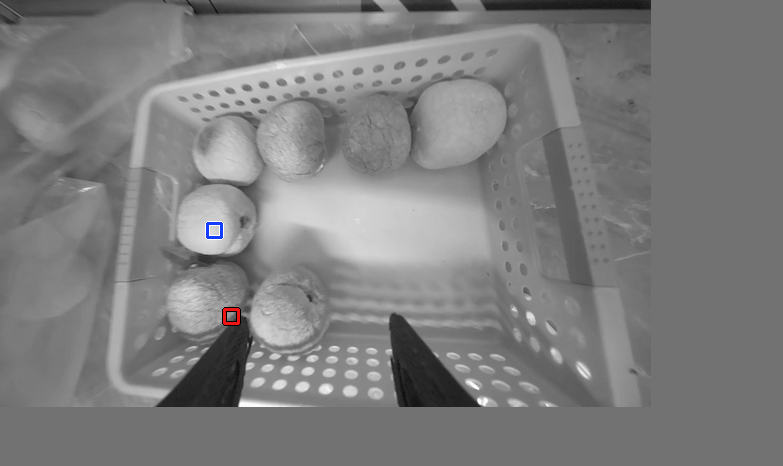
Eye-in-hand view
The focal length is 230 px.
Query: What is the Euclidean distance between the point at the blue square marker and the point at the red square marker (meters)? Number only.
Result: 0.067
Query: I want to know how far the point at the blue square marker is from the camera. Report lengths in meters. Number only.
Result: 0.186
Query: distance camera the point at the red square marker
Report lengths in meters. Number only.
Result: 0.187
